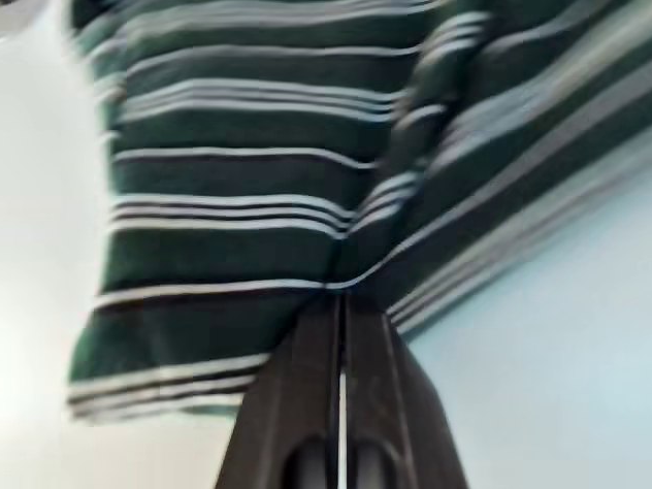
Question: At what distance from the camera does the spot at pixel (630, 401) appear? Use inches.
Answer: 3.7 in

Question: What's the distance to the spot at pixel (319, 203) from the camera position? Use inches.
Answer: 3.9 in

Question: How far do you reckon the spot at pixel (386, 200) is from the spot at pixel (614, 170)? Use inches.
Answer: 2.7 in

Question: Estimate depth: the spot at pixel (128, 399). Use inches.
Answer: 3.2 in

